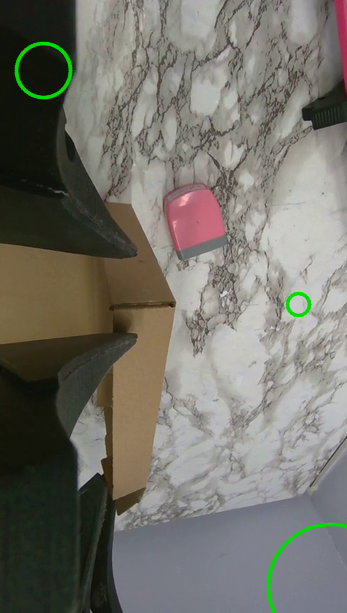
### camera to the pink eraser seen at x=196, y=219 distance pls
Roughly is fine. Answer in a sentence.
From the viewpoint of this photo, the pink eraser seen at x=196, y=219 is 240 mm away.

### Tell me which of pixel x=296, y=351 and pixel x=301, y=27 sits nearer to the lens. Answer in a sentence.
In this photo, of pixel x=296, y=351 and pixel x=301, y=27, the one closer to the camera is pixel x=301, y=27.

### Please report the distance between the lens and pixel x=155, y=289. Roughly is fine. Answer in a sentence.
From the viewpoint of this photo, pixel x=155, y=289 is 154 mm away.

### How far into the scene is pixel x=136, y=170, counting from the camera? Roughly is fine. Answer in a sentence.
Along the camera's viewing axis, pixel x=136, y=170 is 230 mm out.

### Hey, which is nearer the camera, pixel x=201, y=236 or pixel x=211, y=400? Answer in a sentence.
Of pixel x=201, y=236 and pixel x=211, y=400, the one in front from the camera's view is pixel x=201, y=236.

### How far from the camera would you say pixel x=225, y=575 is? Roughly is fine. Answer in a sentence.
Along the camera's viewing axis, pixel x=225, y=575 is 668 mm out.

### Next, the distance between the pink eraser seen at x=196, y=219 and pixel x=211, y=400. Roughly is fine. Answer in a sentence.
The distance from the pink eraser seen at x=196, y=219 to pixel x=211, y=400 is 279 mm.

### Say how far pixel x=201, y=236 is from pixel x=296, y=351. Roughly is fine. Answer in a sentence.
The segment joining pixel x=201, y=236 and pixel x=296, y=351 has a length of 231 mm.

